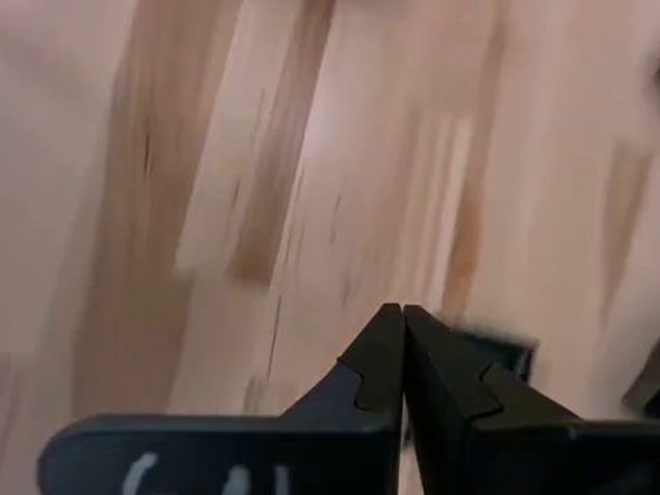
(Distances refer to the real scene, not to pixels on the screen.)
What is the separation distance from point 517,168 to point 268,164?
0.451ft

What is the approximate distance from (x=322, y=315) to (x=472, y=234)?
0.091m

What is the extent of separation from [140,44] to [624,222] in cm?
27.9

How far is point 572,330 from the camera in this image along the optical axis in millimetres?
243

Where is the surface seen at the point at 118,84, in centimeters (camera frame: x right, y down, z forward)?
(-9.3, -7.3, 20.6)

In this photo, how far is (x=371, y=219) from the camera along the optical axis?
0.736 feet

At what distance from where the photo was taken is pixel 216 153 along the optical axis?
0.212 meters

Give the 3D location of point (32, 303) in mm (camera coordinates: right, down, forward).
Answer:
(-123, 23, 193)

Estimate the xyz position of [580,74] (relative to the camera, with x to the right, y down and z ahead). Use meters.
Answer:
(0.151, -0.104, 0.256)

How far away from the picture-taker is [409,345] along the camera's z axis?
85 mm

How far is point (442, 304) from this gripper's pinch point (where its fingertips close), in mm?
127

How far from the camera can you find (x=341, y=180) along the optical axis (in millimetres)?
223

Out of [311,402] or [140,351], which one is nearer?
[311,402]

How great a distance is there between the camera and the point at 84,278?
19.8 centimetres

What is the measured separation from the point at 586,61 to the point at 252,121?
20.4 cm

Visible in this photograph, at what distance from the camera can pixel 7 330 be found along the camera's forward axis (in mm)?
191

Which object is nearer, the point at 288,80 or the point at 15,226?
the point at 15,226

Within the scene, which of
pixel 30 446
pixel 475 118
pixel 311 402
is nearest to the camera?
pixel 311 402

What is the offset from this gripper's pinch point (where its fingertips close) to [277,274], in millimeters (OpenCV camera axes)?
(-44, -7, 105)

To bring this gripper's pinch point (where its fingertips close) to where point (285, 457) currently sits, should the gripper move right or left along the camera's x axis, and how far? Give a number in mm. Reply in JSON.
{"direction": "left", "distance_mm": 23}

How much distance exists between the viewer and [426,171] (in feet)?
0.761

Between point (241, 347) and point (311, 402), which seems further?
point (241, 347)

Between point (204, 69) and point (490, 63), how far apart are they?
0.153 m

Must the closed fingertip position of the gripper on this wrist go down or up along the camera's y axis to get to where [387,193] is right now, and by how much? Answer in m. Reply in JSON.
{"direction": "up", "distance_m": 0.048}

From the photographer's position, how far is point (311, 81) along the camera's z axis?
0.223 metres

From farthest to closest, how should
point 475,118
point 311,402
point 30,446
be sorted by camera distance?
point 475,118, point 30,446, point 311,402

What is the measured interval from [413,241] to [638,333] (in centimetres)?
15.5
